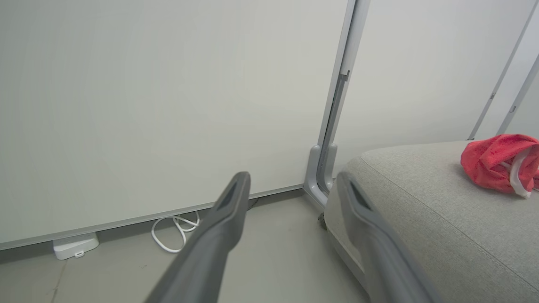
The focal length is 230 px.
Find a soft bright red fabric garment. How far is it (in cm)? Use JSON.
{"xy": [499, 159], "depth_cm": 39.3}
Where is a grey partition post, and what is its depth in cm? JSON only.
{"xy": [323, 152], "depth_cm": 86.3}
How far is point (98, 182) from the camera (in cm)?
52.9
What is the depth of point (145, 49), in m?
0.457
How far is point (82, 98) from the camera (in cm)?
44.3
